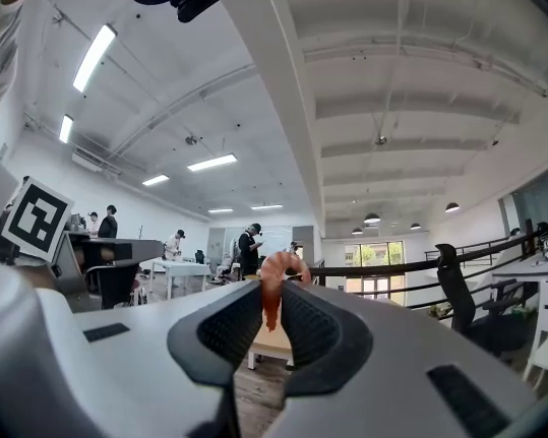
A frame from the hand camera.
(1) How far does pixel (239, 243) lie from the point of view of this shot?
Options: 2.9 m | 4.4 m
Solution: 2.9 m
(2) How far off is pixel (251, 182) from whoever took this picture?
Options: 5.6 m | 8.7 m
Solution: 5.6 m
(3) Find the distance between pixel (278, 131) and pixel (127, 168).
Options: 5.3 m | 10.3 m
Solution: 5.3 m
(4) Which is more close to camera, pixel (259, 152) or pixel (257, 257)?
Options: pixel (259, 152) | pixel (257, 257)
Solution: pixel (257, 257)
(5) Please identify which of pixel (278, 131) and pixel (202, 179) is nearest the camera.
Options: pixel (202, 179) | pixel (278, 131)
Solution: pixel (278, 131)
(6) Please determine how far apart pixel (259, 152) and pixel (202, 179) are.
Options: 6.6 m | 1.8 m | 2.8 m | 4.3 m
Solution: 2.8 m
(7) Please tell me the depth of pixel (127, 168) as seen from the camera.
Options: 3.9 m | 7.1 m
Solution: 3.9 m
